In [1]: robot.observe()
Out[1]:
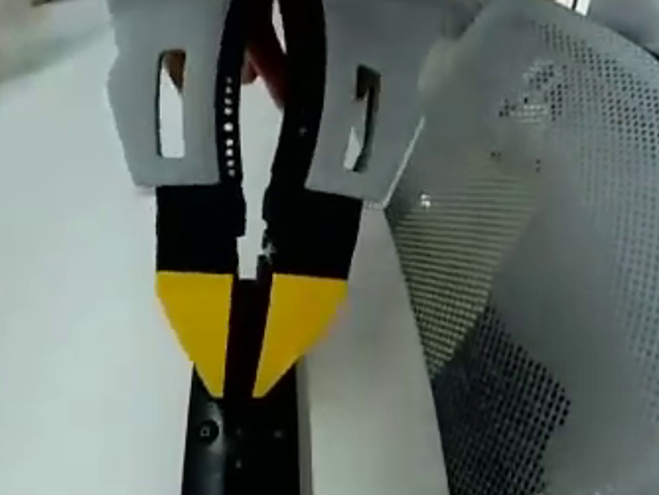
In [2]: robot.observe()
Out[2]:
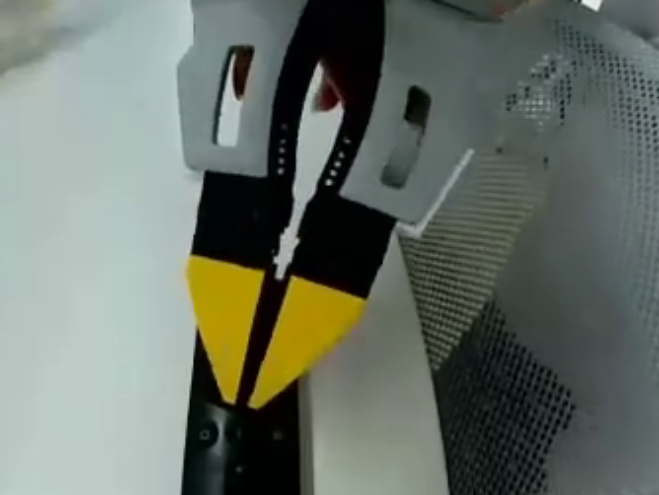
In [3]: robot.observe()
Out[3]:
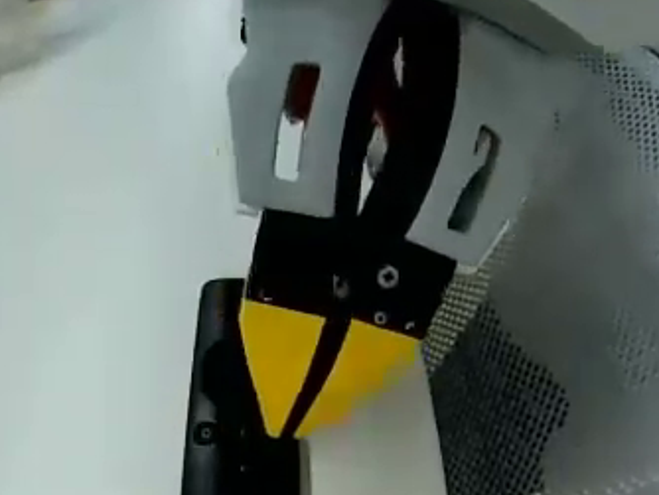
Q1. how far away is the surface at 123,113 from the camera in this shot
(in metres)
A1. roughly 0.300 metres

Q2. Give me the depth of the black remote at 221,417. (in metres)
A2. roughly 0.125 metres

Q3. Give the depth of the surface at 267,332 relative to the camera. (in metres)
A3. roughly 0.105 metres

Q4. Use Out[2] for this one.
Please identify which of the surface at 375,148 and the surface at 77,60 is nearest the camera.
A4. the surface at 375,148

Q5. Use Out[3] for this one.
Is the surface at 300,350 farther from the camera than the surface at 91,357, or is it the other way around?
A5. the surface at 91,357

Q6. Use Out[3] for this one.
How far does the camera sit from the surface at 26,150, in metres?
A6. roughly 0.253 metres

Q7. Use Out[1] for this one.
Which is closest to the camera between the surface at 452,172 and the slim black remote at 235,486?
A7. the slim black remote at 235,486

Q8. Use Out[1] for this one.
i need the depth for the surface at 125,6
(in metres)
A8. roughly 0.080 metres

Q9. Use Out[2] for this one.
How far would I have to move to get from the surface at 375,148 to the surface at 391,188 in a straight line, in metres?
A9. roughly 0.011 metres

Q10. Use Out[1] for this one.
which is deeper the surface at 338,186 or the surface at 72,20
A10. the surface at 72,20

